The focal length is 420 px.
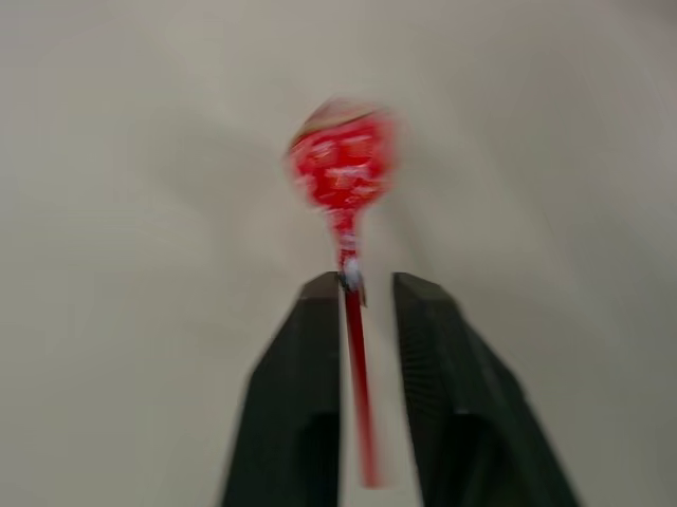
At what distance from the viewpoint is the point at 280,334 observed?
0.242 feet

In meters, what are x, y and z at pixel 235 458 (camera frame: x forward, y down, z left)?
(0.058, 0.029, 0.014)

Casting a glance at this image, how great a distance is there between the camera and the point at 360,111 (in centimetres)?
10.6

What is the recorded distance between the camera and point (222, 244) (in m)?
0.11

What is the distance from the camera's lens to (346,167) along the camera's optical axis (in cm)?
10.4

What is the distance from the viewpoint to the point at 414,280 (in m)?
0.09

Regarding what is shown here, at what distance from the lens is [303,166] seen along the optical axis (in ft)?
0.35

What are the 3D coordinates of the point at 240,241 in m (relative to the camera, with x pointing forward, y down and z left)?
(0.113, -0.004, 0.026)

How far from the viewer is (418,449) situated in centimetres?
7.4

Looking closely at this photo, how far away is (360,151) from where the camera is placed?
10.4cm

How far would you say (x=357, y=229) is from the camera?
0.362 feet
